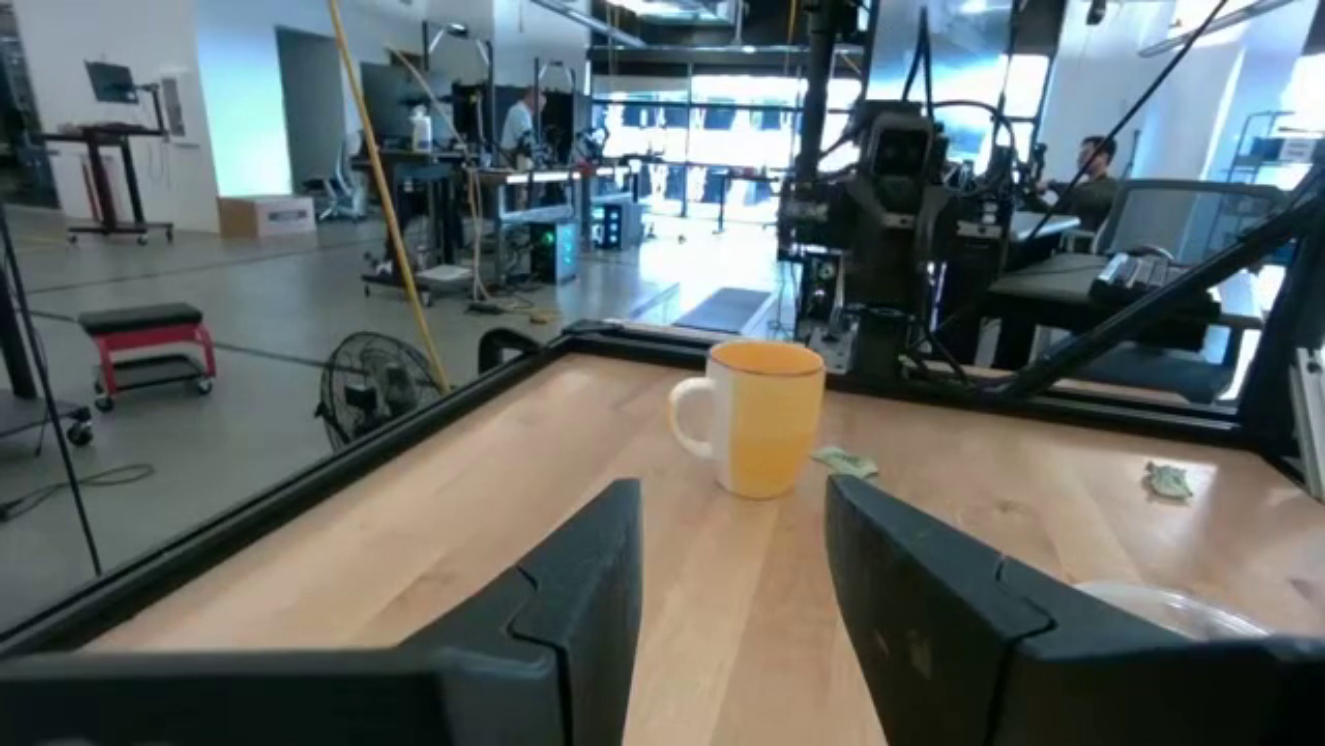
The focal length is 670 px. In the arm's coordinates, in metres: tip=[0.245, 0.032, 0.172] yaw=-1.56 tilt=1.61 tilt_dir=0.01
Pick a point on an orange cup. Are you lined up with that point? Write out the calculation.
Orange cup: at (756, 415)
Going straight down, the gripper lands: below the image
Offset right in the image ~ 0.059 m
Offset up in the image ~ 0.341 m
Image right, in the arm's axes = (cos(yaw), sin(yaw)) = (cos(-1.56), sin(-1.56)) = (0.011, -1.000)
Image up, in the arm's axes = (-sin(yaw), cos(yaw)) = (1.000, 0.011)
Move = offset right * image right + offset up * image up = 0.059 * (0.011, -1.000) + 0.341 * (1.000, 0.011) = (0.342, -0.055) m
Target = tip + move = (0.245, 0.032) + (0.342, -0.055) = (0.587, -0.023) m
Distance to move = sqrt(0.342**2 + (-0.055)**2) = 0.346 m
Lined up (within 0.02 m)? 0.346 >= 0.02, so no
